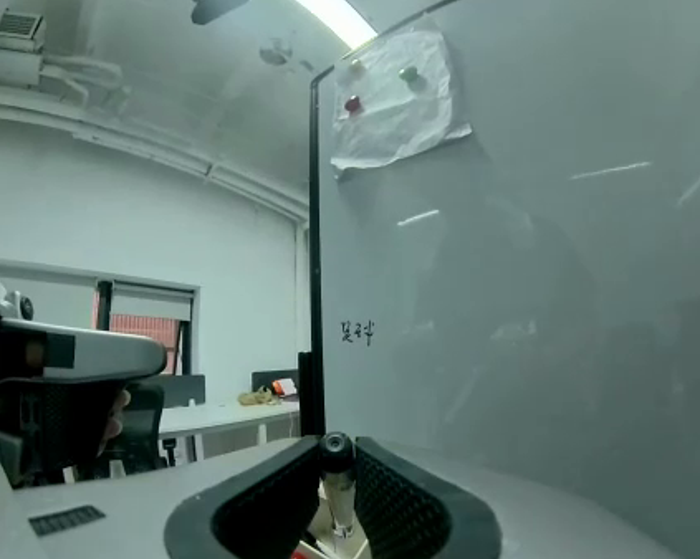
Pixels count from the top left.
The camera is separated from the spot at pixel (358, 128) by 366 millimeters.
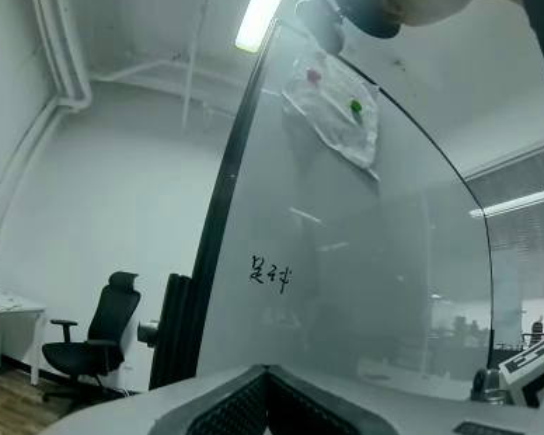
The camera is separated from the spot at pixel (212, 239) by 199 millimeters.
